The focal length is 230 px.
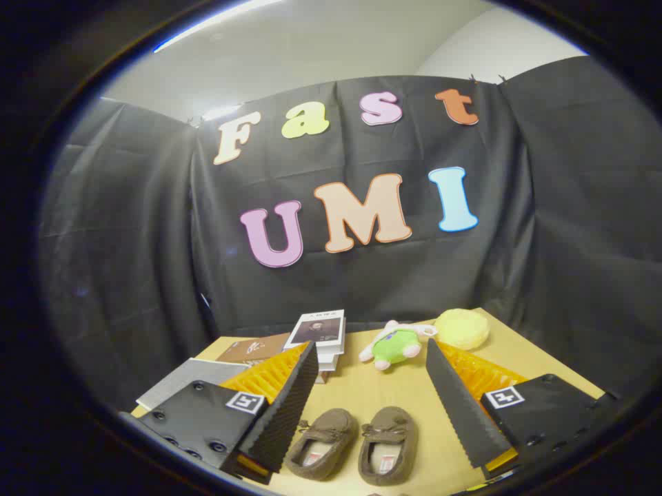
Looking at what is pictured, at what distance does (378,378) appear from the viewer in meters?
0.491

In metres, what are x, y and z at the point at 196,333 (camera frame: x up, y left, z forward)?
(-0.475, 0.722, 0.937)

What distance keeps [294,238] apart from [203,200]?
0.611m

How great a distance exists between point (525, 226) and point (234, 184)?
140.6cm

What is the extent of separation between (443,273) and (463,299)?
0.530 feet

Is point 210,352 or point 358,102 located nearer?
point 210,352

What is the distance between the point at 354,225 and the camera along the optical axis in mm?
950

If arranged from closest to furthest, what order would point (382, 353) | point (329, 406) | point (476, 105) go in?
point (329, 406) < point (382, 353) < point (476, 105)

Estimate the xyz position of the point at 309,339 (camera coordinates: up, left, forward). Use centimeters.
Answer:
(-30.2, 7.1, 61.1)

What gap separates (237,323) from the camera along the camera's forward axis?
1.089 metres

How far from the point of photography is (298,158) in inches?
38.95

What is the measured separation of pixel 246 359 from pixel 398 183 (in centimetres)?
94.7

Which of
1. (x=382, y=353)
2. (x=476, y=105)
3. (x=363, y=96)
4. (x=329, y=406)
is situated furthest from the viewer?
(x=363, y=96)

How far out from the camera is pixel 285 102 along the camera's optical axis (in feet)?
3.262

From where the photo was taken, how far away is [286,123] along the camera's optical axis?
994mm

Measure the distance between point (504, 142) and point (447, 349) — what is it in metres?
1.045

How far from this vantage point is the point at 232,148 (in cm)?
107.4

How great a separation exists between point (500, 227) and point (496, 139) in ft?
1.538

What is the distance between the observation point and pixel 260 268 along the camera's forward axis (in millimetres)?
1070

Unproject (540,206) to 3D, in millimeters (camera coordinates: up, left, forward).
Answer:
(219, -845, 621)

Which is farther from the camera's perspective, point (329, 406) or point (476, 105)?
point (476, 105)

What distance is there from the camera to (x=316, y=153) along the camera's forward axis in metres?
0.966

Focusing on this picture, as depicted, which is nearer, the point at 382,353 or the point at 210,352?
the point at 382,353
